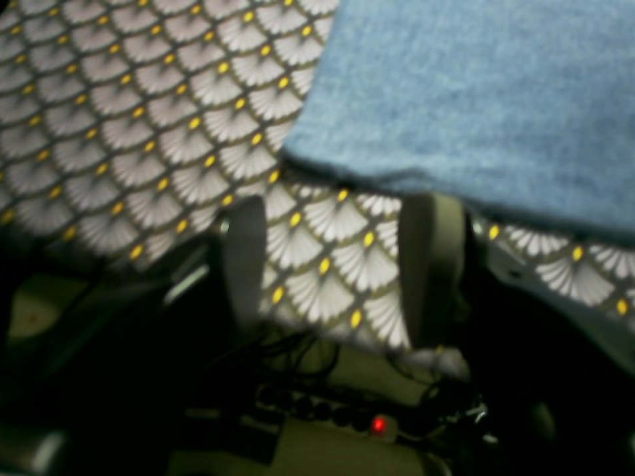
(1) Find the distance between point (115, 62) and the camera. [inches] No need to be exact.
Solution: 9 inches.
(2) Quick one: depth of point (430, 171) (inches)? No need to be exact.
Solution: 7 inches.
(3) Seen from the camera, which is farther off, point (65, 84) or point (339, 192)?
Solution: Point (65, 84).
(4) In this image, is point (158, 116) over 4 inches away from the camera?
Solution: Yes.
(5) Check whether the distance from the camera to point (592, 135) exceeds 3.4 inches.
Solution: Yes.
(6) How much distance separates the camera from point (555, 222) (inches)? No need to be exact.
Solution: 7 inches.
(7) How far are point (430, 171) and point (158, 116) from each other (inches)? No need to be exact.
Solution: 6 inches.
